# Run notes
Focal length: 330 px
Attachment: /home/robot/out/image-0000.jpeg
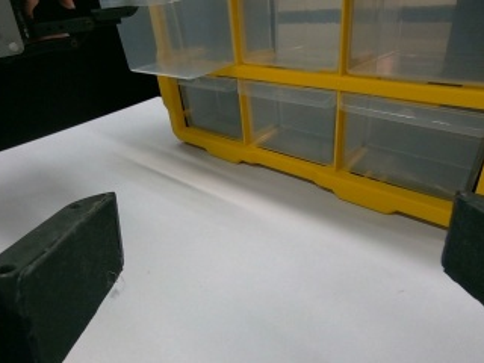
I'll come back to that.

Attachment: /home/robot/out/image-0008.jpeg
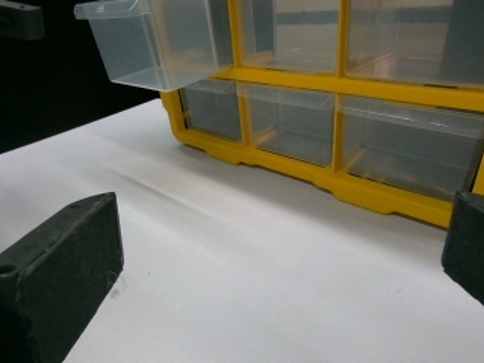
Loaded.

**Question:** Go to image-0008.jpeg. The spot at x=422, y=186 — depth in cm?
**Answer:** 28

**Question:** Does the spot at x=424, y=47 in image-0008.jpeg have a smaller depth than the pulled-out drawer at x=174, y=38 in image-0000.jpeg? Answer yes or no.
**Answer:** Yes

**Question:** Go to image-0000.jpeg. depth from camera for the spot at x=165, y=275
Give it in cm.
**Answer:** 26

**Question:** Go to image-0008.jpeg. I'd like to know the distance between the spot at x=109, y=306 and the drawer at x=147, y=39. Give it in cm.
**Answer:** 23

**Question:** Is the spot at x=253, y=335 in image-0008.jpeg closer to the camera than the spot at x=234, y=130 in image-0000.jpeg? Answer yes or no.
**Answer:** Yes

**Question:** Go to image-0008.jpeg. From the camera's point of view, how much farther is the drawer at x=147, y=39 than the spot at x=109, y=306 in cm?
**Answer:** 5

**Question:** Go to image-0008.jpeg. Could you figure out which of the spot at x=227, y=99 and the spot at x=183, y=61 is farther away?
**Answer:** spot at x=227, y=99

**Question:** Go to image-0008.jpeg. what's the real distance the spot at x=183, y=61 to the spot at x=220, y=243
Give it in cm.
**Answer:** 18

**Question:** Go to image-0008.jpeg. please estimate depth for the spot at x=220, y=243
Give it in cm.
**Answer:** 30

